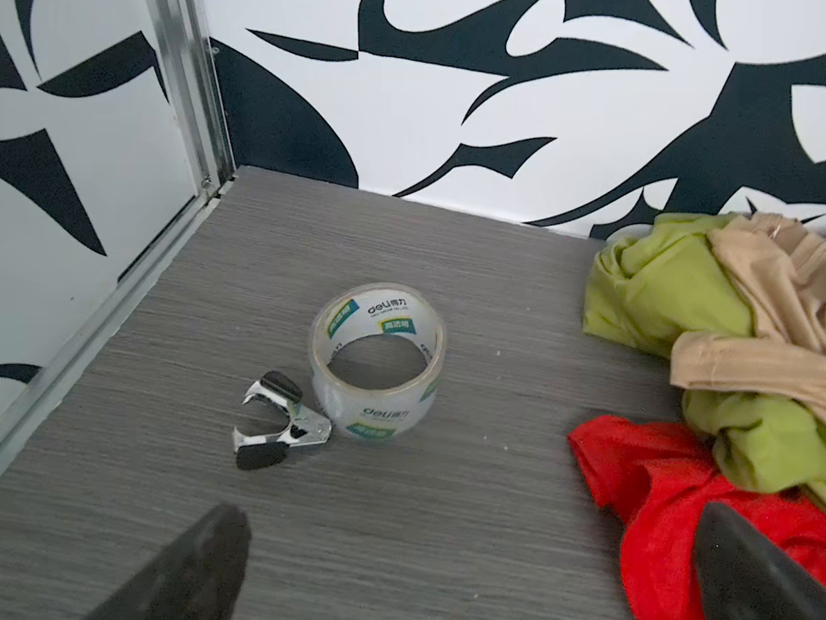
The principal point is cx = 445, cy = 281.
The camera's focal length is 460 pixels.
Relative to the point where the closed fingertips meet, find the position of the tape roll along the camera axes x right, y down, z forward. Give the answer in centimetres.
-6.0, -2.3, 24.4

